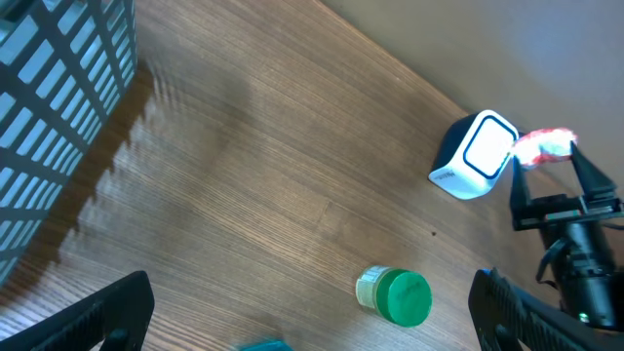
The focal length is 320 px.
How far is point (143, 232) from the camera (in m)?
0.370
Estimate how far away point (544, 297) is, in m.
0.572
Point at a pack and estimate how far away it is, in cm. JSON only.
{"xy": [543, 146], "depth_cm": 37.8}
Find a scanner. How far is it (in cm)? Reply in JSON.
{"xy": [476, 155], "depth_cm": 47.6}
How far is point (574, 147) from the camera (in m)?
0.358
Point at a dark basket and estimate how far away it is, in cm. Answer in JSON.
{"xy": [58, 107], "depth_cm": 22.9}
